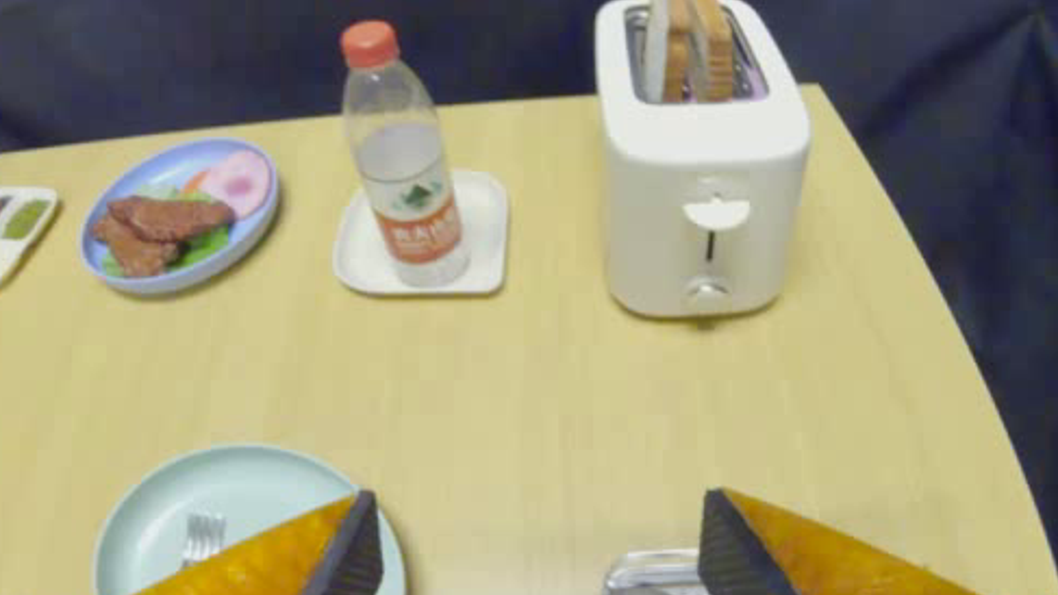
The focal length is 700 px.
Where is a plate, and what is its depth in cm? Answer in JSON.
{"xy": [257, 485], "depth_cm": 38.1}
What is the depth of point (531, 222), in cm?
57.3
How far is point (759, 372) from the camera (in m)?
0.44
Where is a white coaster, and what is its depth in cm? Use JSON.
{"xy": [363, 268], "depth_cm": 53.9}
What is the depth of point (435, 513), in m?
0.38
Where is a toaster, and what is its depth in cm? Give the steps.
Position in the image: (702, 192)
Edge pixels: (608, 159), (807, 150)
Apparent size = √((807 − 608)² + (159 − 150)²) = 199 px
Actual size ≈ 11.3 cm
Distance = focal length × actual size ÷ apparent size = 700 × 11.3 ÷ 199 = 39.7 cm
